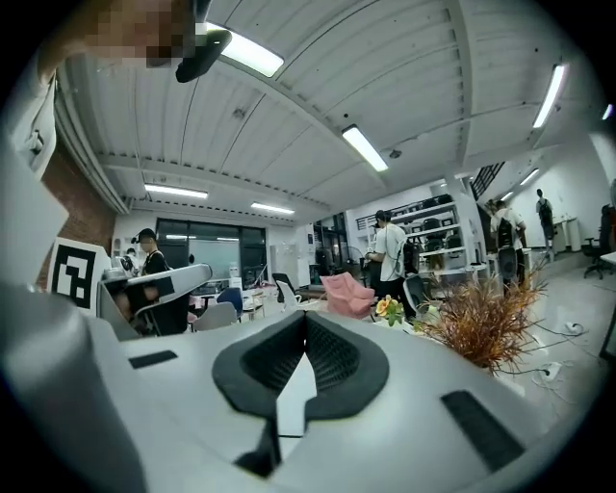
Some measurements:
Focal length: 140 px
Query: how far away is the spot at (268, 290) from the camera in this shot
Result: Approximately 422.3 centimeters.
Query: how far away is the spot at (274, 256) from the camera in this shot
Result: Approximately 477.0 centimeters.
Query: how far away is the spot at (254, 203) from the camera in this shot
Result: Approximately 313.3 centimeters.
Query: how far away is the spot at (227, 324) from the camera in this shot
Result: Approximately 124.8 centimeters.
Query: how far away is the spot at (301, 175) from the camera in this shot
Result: Approximately 285.3 centimeters.
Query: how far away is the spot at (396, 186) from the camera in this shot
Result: Approximately 317.4 centimeters.
